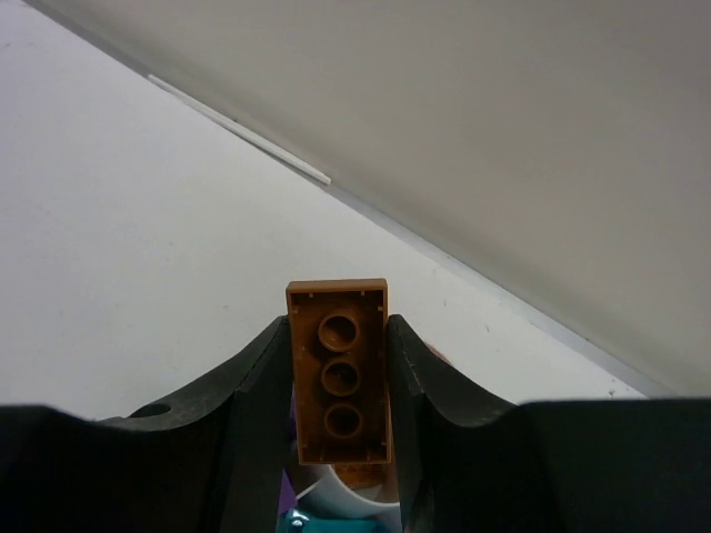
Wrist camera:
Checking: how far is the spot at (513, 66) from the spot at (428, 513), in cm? 32.7 centimeters
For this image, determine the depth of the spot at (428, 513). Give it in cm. 7.0 centimeters
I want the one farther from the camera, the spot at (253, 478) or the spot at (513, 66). the spot at (513, 66)
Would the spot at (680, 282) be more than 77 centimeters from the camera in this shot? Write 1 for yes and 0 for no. 0
